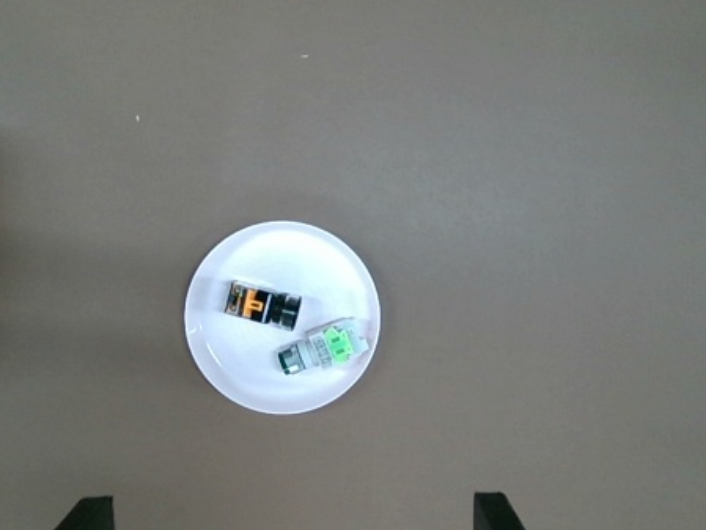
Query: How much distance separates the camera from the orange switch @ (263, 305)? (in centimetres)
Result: about 56.4 cm
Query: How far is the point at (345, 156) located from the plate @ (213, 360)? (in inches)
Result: about 9.1 in
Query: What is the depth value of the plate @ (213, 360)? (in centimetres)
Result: about 57.5 cm
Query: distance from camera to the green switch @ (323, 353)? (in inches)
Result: about 22.3 in
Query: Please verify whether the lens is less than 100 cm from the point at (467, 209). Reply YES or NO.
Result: YES
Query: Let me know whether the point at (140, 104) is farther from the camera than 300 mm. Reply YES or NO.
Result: YES
